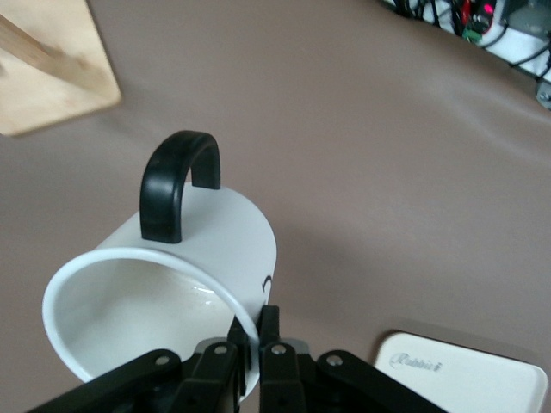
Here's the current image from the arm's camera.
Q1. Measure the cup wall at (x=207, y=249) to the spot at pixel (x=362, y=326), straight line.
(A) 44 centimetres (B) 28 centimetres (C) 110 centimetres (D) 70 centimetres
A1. (A) 44 centimetres

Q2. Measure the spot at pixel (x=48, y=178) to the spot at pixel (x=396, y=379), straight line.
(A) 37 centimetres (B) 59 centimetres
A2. (B) 59 centimetres

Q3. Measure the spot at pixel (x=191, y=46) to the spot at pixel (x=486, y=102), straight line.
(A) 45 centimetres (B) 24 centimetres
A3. (A) 45 centimetres

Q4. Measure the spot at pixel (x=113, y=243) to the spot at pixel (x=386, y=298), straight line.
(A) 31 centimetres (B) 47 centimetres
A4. (B) 47 centimetres

